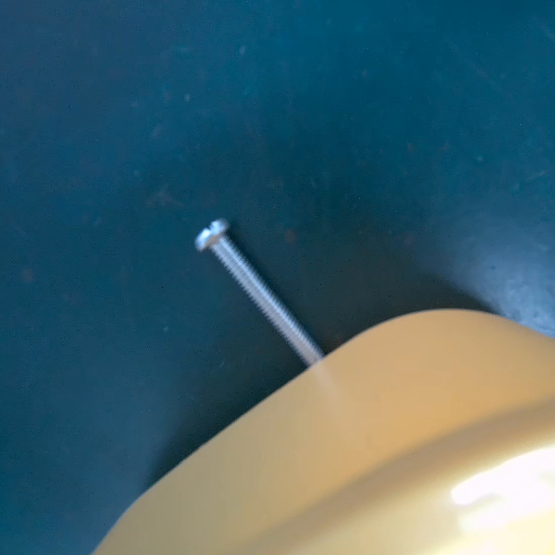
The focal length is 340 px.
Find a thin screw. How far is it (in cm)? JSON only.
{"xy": [213, 240], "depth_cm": 8.3}
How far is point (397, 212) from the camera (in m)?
0.082
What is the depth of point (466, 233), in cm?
8.3
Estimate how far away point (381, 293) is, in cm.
8.6
